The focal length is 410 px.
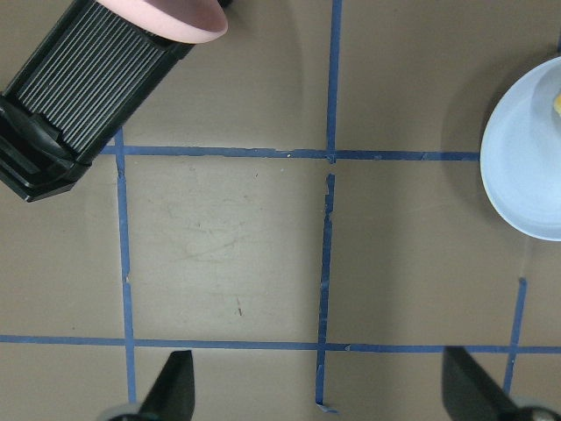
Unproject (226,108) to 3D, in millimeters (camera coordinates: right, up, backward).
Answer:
(-62, 115, -451)

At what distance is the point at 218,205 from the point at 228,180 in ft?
0.106

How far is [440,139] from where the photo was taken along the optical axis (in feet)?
1.498

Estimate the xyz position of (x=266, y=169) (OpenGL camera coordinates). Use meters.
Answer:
(-0.018, 0.049, -0.465)

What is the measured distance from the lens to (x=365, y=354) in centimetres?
51.2

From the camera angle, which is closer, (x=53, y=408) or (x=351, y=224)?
(x=351, y=224)

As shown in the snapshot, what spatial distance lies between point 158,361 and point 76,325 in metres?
0.110

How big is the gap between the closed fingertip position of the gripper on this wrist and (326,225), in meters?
0.323

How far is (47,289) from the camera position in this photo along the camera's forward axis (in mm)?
496

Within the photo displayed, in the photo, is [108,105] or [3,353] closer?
[108,105]

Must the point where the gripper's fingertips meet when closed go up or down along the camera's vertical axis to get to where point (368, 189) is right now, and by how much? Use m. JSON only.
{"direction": "up", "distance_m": 0.083}

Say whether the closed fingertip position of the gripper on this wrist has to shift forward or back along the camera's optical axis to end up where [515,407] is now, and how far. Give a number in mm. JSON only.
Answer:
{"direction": "back", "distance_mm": 48}

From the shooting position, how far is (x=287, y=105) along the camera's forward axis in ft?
1.477

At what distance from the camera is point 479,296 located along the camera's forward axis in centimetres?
49.5

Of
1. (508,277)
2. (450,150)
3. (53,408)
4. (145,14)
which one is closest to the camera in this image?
(145,14)

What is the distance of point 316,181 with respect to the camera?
0.468 meters

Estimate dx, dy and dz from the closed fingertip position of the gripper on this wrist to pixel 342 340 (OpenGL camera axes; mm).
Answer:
(62, -103, -348)

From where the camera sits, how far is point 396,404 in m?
0.526

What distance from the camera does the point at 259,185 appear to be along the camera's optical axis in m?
0.469

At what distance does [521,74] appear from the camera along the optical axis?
17.38 inches

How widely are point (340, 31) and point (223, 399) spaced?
0.466 metres

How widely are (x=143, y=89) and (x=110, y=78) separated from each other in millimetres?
35

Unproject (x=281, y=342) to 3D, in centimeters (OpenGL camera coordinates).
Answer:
(-0.1, -16.3, -50.9)

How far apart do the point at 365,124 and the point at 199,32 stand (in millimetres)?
213

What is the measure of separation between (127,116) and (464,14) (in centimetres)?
37.6

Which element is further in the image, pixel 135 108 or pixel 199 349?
pixel 199 349

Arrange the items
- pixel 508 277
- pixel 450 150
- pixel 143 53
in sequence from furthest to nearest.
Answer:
1. pixel 508 277
2. pixel 450 150
3. pixel 143 53
